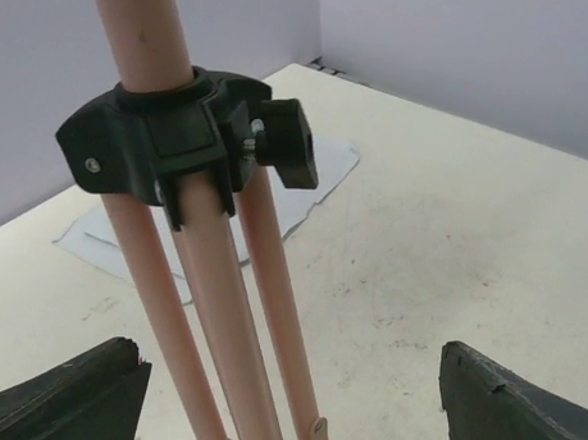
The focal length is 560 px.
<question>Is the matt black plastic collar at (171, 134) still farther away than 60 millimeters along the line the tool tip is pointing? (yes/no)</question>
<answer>no</answer>
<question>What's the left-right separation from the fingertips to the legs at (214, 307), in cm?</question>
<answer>left: 2.3 centimeters</answer>
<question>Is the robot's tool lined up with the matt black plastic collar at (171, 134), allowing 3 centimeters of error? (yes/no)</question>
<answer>no</answer>
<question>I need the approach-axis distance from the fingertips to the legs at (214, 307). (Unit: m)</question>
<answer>0.021 meters</answer>
